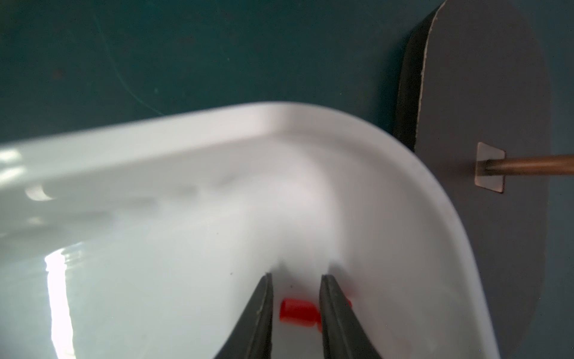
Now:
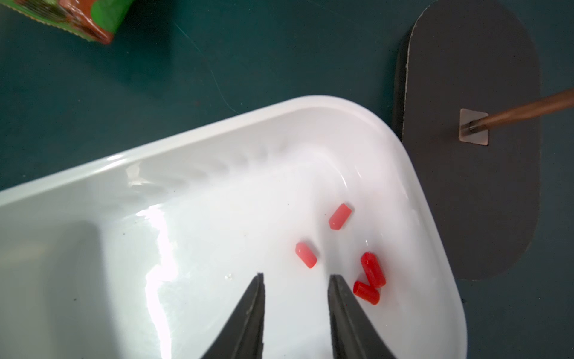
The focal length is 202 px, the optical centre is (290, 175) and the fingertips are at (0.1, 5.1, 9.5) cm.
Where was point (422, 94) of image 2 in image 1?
[439, 115]
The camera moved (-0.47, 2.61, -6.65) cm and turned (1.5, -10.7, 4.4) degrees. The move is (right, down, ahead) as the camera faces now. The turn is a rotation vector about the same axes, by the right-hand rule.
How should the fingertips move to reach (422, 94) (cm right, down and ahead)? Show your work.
Same point in image 1: (439, 115)
Lens distortion: small
Without the rotation = (439, 115) rotated by (-1.5, 10.7, -4.4) degrees = (499, 96)
Shift in x = 499 - 422 = 77 px
Pixels from centre = 499 - 290 = 209 px
Depth = (focal length * move right - pixels from centre * move ahead) / shift = (202 * (-0.47) - 209 * (-6.65)) / 77 = (-94.94 - (-1389.85)) / 77 = 1294.91 / 77 = 16.8 cm
Right of the camera ≈ 11.0 cm
Down from the camera ≈ -6.4 cm
Offset = (right, down, depth) - fingertips = (11.0, -6.4, 16.8) - (0.1, 5.1, 9.5) = (10.9, -11.5, 7.3) cm
Between the fingers? no
